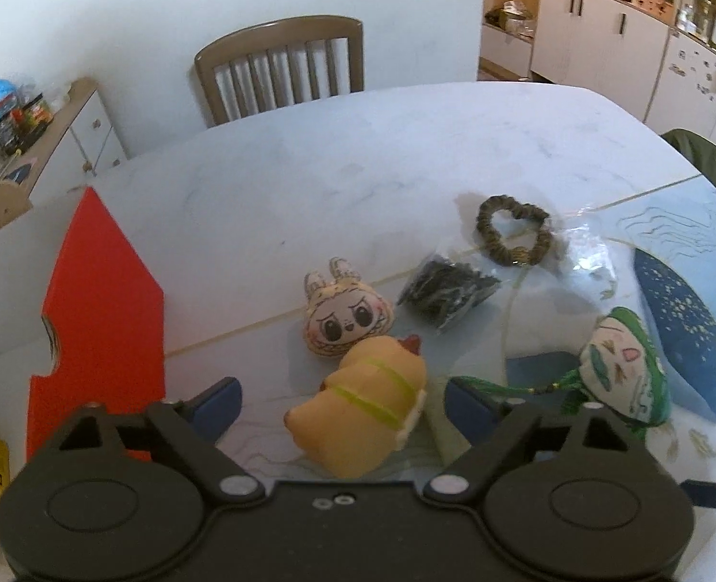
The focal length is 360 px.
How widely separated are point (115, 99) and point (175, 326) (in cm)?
91.9

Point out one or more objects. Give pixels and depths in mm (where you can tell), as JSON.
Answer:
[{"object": "yellow plush chick", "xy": [360, 411], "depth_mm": 122}, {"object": "brown scrunchie", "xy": [514, 231], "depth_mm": 250}, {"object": "red box", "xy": [99, 317], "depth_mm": 136}, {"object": "marble table", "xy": [305, 164], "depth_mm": 312}, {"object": "cluttered cabinet", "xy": [41, 135]}, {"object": "dark packet", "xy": [447, 289], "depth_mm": 197}]

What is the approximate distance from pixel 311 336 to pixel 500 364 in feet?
0.352

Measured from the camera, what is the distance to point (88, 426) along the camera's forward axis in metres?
0.070

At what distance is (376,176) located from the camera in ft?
0.966

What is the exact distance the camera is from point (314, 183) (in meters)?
0.293

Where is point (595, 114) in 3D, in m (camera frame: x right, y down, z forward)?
(0.352, -0.260, 0.392)

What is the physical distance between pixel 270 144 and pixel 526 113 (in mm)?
312

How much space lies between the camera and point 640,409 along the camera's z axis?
0.135 meters

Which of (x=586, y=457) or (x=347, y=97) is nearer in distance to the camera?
(x=586, y=457)

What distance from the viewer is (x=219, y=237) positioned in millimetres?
261

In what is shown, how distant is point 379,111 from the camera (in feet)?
1.210

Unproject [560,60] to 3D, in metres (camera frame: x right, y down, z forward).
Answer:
(1.299, -1.469, 1.650)

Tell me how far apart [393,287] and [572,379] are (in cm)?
12.2

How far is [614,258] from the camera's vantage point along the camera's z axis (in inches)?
9.15

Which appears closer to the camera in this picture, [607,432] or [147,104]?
[607,432]

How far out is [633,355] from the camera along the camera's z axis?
14.3 cm
